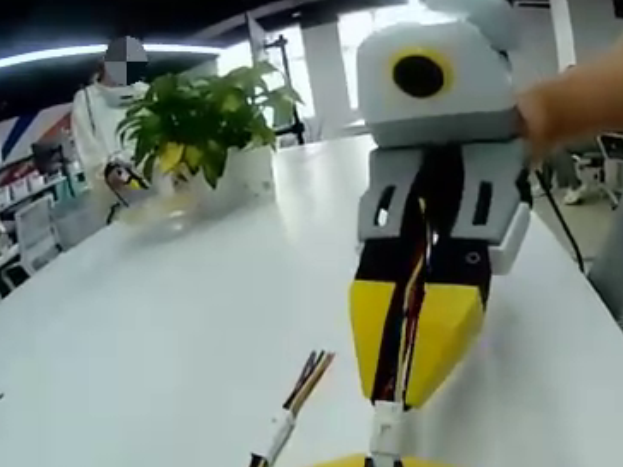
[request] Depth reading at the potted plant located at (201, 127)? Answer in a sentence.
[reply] Judging by eye, the potted plant located at (201, 127) is 649 millimetres from the camera.
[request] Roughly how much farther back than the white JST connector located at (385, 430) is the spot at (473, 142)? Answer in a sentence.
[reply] Along the optical axis, the spot at (473, 142) is offset behind the white JST connector located at (385, 430) by 47 millimetres.
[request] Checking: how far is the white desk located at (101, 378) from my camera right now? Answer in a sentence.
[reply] From where the picture was taken, the white desk located at (101, 378) is about 274 millimetres away.
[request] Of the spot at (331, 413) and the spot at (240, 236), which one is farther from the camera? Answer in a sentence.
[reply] Out of the spot at (240, 236) and the spot at (331, 413), the one further from the camera is the spot at (240, 236).
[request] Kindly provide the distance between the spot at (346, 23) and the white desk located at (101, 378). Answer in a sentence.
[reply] The spot at (346, 23) and the white desk located at (101, 378) sit about 5809 millimetres from each other.
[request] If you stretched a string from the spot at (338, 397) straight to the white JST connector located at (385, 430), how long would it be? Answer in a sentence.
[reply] The direct distance between the spot at (338, 397) and the white JST connector located at (385, 430) works out to 84 millimetres.
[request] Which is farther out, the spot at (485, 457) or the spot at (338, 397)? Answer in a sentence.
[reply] Ranking the spot at (485, 457) and the spot at (338, 397) by depth, the farther comes out as the spot at (338, 397).
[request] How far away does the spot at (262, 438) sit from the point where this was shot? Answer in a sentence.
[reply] The camera's distance to the spot at (262, 438) comes out to 173 millimetres.
